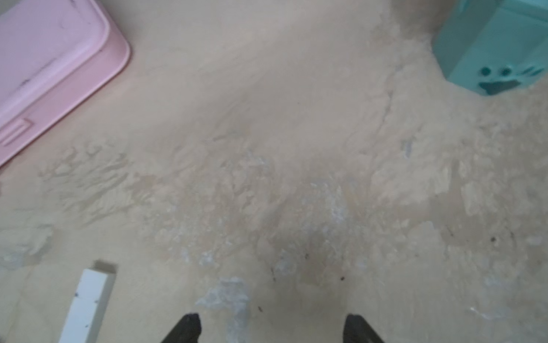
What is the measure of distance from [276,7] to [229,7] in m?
0.039

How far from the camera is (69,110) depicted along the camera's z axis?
0.197 m

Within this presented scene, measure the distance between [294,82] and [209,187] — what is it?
0.089 meters

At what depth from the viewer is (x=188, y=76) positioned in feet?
0.638

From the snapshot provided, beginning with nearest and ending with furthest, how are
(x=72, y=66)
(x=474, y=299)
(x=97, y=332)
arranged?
(x=474, y=299) → (x=97, y=332) → (x=72, y=66)

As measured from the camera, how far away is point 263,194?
15.7 centimetres

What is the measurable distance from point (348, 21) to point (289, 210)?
0.441ft

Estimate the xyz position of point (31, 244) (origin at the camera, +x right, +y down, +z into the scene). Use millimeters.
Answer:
(-173, 49, 172)

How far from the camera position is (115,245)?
161mm

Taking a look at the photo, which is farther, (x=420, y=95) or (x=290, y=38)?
(x=290, y=38)

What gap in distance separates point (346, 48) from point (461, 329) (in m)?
0.170

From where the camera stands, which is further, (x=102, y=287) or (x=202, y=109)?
(x=202, y=109)

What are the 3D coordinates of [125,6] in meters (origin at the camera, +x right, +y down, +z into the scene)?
(-0.132, -0.136, 0.229)

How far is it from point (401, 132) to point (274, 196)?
86 millimetres

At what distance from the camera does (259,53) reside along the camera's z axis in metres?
0.191

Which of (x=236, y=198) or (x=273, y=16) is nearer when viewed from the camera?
(x=236, y=198)

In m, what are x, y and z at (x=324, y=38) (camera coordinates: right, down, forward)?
(0.036, -0.088, 0.186)

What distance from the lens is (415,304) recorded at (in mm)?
126

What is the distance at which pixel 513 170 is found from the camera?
13.9 centimetres

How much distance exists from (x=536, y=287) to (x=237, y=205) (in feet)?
0.527

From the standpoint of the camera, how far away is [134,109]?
0.634 feet

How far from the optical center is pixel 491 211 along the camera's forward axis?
0.441 ft

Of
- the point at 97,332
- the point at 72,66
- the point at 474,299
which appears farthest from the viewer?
the point at 72,66
